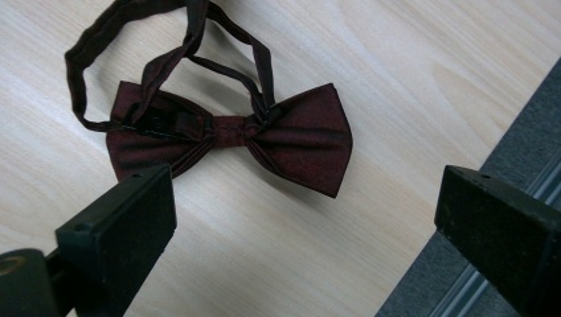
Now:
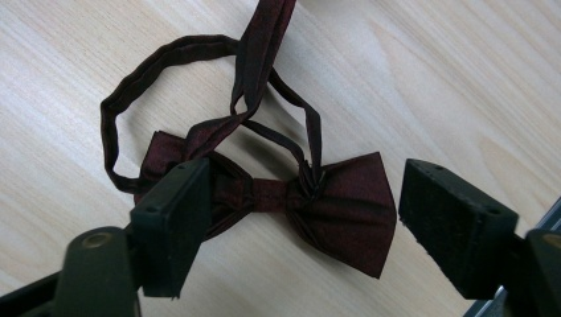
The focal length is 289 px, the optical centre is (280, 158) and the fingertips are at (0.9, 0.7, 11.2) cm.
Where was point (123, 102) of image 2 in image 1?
[88, 55]
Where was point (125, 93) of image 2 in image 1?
[87, 45]
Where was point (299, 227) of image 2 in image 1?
[259, 156]
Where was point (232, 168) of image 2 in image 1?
[193, 108]
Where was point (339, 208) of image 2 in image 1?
[295, 135]
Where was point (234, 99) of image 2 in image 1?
[185, 40]
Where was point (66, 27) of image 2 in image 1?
out of view
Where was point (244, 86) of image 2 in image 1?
[190, 23]
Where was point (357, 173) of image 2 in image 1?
[313, 105]
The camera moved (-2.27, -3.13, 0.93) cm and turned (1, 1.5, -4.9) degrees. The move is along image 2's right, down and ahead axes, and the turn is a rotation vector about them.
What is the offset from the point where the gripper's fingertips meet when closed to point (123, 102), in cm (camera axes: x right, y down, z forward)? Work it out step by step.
Same point in image 1: (88, 55)
Lens distortion: small
Corrected for the turn = (88, 55) rotated by (-1, -1.5, 4.9) degrees = (88, 42)
Disparity in y = 42 - 102 = -60 px
Pixels from centre = 42 - 158 = -116 px
Depth = (focal length · move down - pixels from centre · move ahead) / disparity = (289 · (-3.13) - (-116) · 0.93) / (-60) = (-904.57 - (-107.88)) / (-60) = -796.69 / (-60) = 13.3 cm
Right of the camera = (x - centre x) · depth / focal length = (123 - 280) · 13.3 / 289 = -7.2 cm
Down from the camera = (y - centre y) · depth / focal length = (102 - 158) · 13.3 / 289 = -2.6 cm
Offset = (right, down, depth) - fingertips = (-7.2, -2.6, 13.3) - (0.9, 0.7, 11.2) = (-8.1, -3.3, 2.1) cm
Would closing now pinch that exact spot? no
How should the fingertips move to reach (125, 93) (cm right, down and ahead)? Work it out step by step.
Same point in image 1: (87, 45)
Lens distortion: small
Corrected for the turn = (87, 45) rotated by (-1, -1.5, 4.9) degrees = (88, 32)
Disparity in y = 32 - 93 = -61 px
Pixels from centre = 32 - 158 = -126 px
Depth = (focal length · move down - pixels from centre · move ahead) / disparity = (289 · (-3.13) - (-126) · 0.93) / (-61) = (-904.57 - (-117.18)) / (-61) = -787.39 / (-61) = 12.9 cm
Right of the camera = (x - centre x) · depth / focal length = (125 - 280) · 12.9 / 289 = -6.9 cm
Down from the camera = (y - centre y) · depth / focal length = (93 - 158) · 12.9 / 289 = -2.9 cm
Offset = (right, down, depth) - fingertips = (-6.9, -2.9, 12.9) - (0.9, 0.7, 11.2) = (-7.8, -3.6, 1.7) cm
Would closing now pinch that exact spot? no
